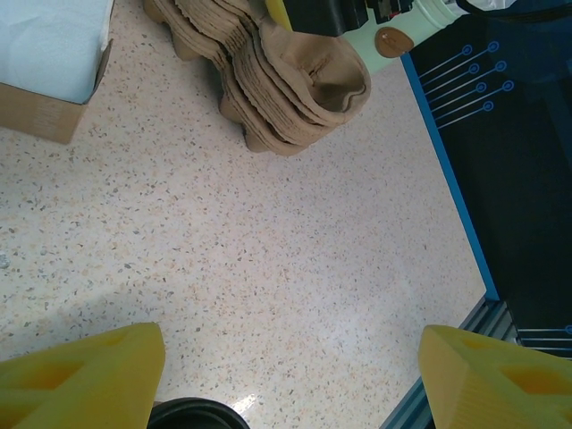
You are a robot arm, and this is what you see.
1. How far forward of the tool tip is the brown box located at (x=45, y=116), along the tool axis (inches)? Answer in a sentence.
The forward offset of the brown box located at (x=45, y=116) from the gripper's fingertips along the approach axis is 5.8 inches.
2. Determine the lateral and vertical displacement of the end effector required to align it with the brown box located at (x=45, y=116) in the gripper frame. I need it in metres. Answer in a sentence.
To line the gripper up with the brown box located at (x=45, y=116) in its own frame, it should move 0.153 metres to the left and 0.030 metres up.
